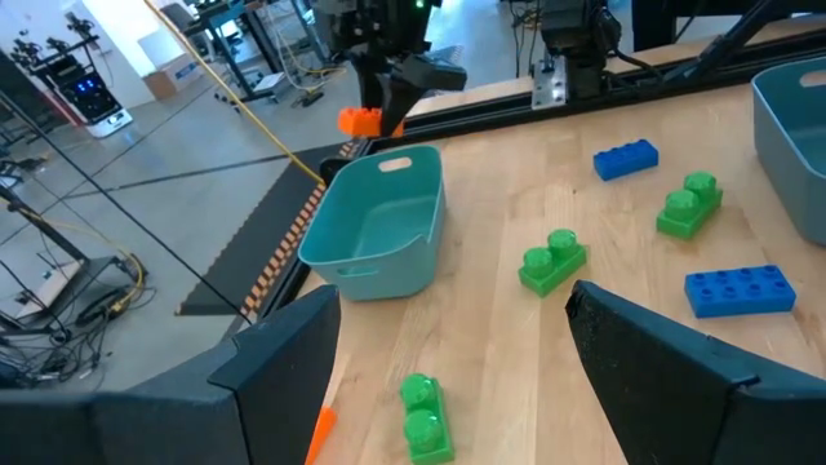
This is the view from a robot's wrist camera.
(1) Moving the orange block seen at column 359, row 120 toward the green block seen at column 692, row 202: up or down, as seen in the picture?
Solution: Down.
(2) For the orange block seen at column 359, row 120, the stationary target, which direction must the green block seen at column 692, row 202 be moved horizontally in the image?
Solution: Left.
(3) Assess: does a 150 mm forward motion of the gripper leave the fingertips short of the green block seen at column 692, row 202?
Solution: Yes.
